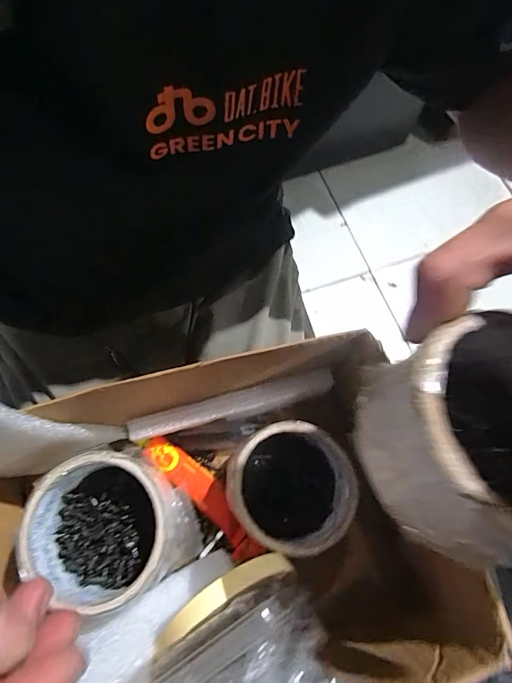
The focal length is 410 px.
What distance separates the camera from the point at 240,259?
41.4cm

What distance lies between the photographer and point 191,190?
367mm

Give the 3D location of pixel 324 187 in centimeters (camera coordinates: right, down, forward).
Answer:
(16.3, -38.1, 101.5)

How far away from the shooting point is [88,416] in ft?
0.91

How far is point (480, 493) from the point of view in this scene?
5.15 inches

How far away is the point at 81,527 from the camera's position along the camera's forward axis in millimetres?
266

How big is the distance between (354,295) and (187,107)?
0.76 m

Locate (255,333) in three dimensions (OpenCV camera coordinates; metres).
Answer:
(-0.002, -0.008, 0.386)

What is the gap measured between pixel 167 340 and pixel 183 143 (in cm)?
19.5

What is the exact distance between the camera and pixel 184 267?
0.40 metres

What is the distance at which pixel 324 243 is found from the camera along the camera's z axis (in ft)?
3.26

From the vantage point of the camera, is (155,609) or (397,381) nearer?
(397,381)

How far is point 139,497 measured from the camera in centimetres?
26.7

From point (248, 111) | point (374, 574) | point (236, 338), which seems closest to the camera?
point (248, 111)

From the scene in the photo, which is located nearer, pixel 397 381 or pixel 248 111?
pixel 397 381

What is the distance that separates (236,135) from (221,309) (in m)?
0.18

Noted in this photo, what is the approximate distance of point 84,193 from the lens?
34.3 cm

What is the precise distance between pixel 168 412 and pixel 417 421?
195mm

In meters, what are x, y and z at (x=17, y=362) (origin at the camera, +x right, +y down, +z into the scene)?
(-0.231, 0.020, 0.371)

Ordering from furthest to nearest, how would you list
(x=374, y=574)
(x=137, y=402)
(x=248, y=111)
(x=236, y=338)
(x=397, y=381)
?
(x=236, y=338), (x=374, y=574), (x=137, y=402), (x=248, y=111), (x=397, y=381)

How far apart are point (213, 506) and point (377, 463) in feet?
0.62

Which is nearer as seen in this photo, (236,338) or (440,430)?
(440,430)

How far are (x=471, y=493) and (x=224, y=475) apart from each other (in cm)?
23.2
